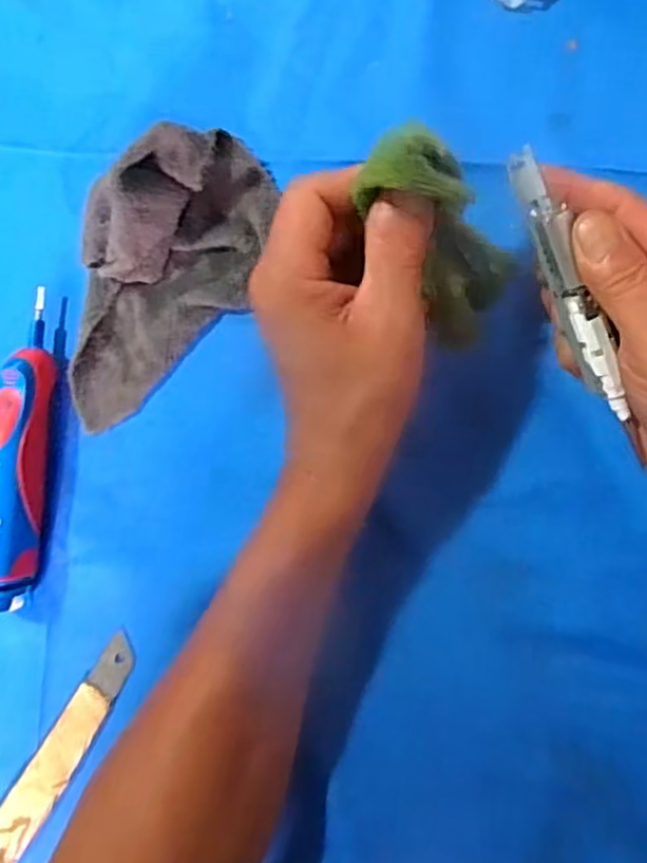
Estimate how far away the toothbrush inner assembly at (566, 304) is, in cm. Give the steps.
Edges: (517, 154), (622, 424)
Actual size ~ 12.4 cm
Size in pixels = sqrt((622 - 517)**2 + (424 - 154)**2) = 290 px
Focal length ~ 700 px
Depth = focal length * actual size / size in pixels = 700 * 12.4 / 290 = 29.9 cm
